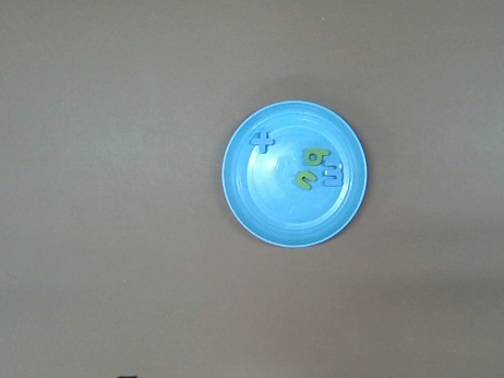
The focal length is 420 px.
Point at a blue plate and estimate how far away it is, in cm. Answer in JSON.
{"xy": [295, 166], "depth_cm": 59.7}
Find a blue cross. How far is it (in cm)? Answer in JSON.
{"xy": [261, 140], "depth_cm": 59.1}
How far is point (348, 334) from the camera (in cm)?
63.6
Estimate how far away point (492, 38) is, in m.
0.565
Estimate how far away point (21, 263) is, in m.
0.643
